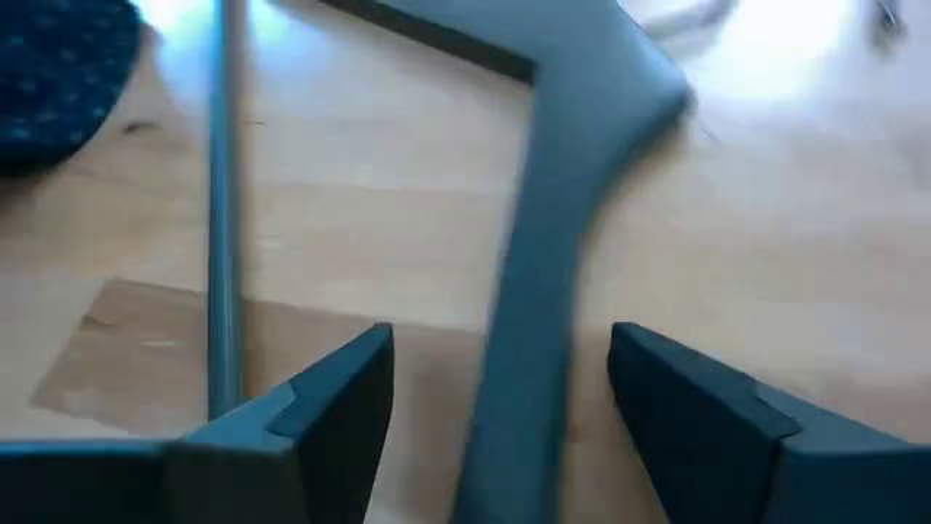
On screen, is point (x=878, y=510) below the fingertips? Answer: yes
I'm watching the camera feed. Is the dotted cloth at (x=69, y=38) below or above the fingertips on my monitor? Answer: above
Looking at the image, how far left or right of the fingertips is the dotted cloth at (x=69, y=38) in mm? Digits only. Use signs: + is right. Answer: -189
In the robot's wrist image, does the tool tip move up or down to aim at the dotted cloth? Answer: up
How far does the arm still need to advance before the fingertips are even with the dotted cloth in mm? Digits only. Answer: 135
